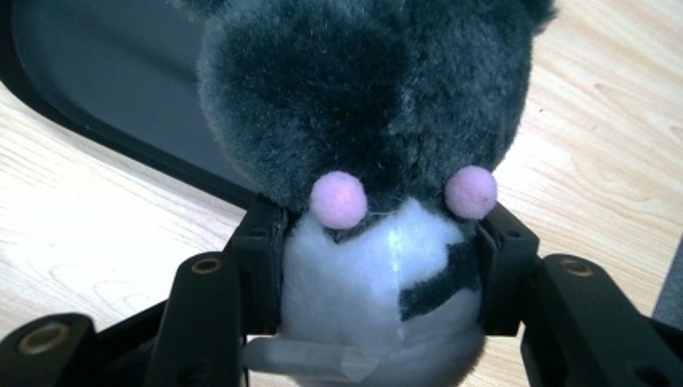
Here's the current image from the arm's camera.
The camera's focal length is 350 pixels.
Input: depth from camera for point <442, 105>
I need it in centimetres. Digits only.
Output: 6.9
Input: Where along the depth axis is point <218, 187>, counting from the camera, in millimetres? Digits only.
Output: 239
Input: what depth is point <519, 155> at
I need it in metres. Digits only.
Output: 0.269
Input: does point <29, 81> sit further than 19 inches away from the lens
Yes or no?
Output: No.
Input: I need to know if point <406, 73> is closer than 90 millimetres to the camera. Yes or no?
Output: Yes.
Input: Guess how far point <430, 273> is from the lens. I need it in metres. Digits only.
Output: 0.074
